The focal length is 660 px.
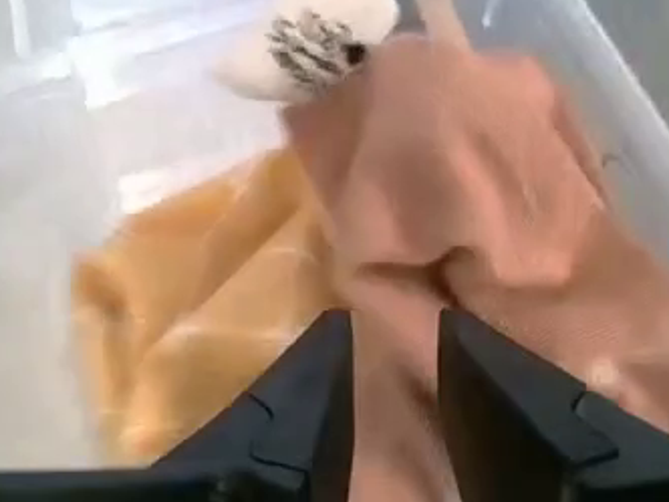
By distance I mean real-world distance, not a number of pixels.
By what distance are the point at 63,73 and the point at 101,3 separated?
0.045 m

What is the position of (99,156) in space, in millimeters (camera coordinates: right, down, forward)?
(-107, -43, 297)

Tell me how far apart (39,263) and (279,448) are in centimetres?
24.9

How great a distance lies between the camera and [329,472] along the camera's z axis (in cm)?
7.2

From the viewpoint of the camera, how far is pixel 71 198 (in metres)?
0.290

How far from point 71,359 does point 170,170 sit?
3.57 inches

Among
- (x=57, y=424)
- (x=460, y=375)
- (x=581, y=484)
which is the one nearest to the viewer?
(x=581, y=484)

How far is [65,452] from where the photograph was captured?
25.4 cm

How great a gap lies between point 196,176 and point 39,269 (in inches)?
3.04

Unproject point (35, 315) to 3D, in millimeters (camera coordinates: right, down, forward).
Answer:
(-124, 27, 273)

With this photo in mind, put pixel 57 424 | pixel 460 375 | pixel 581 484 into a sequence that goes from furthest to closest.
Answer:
pixel 57 424, pixel 460 375, pixel 581 484

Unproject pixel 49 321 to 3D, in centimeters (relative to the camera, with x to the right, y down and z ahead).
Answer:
(-11.8, 2.9, 27.1)

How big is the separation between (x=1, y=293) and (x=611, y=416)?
267 millimetres

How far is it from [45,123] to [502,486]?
0.288 meters

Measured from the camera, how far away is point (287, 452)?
6.2 cm

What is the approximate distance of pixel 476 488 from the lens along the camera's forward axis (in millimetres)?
87

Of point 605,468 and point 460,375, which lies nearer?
point 605,468

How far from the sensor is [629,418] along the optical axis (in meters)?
0.068

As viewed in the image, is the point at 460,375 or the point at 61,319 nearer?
the point at 460,375

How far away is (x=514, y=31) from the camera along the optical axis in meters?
0.331

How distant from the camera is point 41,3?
12.94 inches

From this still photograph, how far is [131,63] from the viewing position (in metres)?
0.314
